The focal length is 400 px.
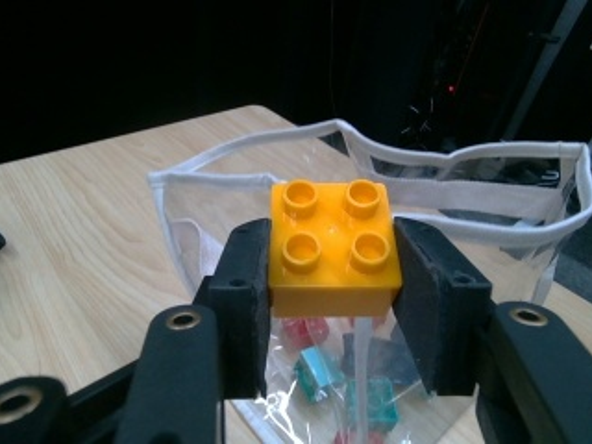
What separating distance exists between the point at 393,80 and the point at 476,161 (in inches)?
55.75

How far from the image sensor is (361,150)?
0.301 metres

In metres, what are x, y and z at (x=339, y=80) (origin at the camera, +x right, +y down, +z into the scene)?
(0.183, -0.596, 1.690)

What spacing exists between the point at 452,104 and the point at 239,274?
216.6 cm

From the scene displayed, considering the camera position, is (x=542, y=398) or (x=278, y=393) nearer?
(x=542, y=398)

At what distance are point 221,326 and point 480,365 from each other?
0.047 m

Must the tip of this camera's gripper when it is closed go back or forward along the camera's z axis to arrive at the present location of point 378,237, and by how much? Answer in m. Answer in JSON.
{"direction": "back", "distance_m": 0.017}

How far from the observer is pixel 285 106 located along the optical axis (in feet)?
5.603

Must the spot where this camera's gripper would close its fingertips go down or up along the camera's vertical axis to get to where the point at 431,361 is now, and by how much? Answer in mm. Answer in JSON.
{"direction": "down", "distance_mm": 20}

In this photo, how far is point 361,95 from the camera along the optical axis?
1.674 metres

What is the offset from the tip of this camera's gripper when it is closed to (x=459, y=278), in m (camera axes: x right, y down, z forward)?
(0.021, 0.004, -0.038)

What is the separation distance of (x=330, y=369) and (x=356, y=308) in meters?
0.225

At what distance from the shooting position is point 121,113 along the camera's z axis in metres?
1.378

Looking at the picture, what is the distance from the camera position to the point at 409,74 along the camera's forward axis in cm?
154.4

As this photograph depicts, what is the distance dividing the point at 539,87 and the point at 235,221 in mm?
1957

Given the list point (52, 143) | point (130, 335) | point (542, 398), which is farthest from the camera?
point (52, 143)

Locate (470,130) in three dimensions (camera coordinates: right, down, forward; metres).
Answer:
(0.798, -0.418, 1.824)

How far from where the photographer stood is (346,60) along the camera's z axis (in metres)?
1.636

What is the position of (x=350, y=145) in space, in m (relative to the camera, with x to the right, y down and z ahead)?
(0.042, -0.059, 0.311)

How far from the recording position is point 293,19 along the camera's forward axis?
1.482 m

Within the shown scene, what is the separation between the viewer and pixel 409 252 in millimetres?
89

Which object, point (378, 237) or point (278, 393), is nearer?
point (378, 237)

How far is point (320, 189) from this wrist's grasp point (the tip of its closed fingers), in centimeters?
1.8

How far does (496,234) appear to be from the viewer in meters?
0.182

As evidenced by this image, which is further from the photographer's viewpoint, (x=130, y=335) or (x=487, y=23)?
(x=487, y=23)

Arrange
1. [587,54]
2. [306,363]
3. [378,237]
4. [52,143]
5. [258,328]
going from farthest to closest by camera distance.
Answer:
[587,54], [52,143], [306,363], [378,237], [258,328]

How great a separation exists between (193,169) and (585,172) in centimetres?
28.4
